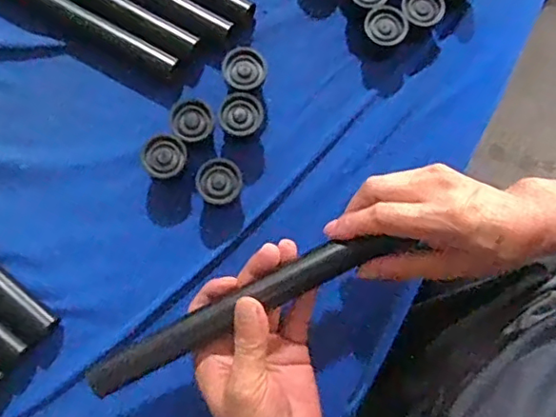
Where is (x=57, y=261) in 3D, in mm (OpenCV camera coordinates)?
(-172, 41, 446)

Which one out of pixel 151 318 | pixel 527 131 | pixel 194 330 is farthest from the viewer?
pixel 527 131

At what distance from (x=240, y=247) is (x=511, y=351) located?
8.84 inches

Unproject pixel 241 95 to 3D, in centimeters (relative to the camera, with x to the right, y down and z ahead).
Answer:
(-2.9, -8.9, 45.1)

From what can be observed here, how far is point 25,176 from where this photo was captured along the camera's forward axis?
459 millimetres

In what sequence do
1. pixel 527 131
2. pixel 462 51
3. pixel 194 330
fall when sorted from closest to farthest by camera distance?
pixel 194 330
pixel 462 51
pixel 527 131

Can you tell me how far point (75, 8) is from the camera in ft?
1.555

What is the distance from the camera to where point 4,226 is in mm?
447

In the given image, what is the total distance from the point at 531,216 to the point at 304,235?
17.0 centimetres

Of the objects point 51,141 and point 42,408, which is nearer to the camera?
point 42,408

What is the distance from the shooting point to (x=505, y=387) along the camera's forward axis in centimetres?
41.0

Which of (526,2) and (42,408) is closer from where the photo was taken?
(42,408)

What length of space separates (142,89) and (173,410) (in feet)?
0.848

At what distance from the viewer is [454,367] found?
0.468m

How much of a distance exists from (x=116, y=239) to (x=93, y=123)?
0.098 metres

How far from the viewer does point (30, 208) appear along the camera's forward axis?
17.81 inches

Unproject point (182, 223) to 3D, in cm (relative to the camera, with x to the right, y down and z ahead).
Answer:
(-7.7, 1.2, 45.6)

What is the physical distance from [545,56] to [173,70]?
1.002 meters

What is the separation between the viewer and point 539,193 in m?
0.414

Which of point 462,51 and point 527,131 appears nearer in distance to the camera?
point 462,51

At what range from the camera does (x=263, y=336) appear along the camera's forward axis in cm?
37.1

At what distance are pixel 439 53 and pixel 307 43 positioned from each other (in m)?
0.113

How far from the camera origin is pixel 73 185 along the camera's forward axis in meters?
0.457
